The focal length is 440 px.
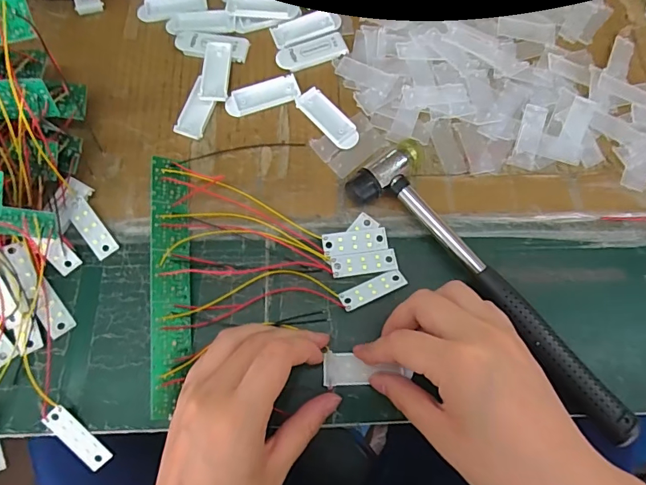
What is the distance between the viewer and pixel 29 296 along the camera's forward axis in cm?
29.2

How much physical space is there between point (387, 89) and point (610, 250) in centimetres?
20.1

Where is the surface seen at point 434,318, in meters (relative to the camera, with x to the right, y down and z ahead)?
(0.062, 0.043, 0.247)

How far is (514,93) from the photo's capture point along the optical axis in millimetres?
337

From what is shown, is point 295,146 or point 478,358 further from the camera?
point 295,146

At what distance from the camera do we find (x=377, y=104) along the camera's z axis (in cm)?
34.0

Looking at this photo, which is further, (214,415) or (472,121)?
(472,121)

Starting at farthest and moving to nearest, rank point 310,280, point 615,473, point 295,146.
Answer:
point 295,146 > point 310,280 > point 615,473

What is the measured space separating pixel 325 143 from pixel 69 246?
0.196 metres

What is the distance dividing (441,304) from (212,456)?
0.144 m

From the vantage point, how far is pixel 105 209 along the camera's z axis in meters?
0.318

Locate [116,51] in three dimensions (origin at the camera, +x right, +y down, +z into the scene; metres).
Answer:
(-0.168, -0.155, 0.360)

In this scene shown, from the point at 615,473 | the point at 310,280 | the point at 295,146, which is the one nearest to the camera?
the point at 615,473

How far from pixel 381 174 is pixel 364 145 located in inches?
1.58

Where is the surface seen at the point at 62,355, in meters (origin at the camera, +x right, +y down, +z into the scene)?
(-0.170, 0.074, 0.290)

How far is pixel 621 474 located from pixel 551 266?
0.466ft

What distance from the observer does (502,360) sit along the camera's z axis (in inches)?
8.55

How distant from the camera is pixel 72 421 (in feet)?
0.903

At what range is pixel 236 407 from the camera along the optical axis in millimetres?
222

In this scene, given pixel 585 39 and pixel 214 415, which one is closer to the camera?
pixel 214 415

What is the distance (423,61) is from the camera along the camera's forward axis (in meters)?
0.348

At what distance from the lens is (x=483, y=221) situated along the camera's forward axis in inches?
12.74

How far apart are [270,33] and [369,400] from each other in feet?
0.961
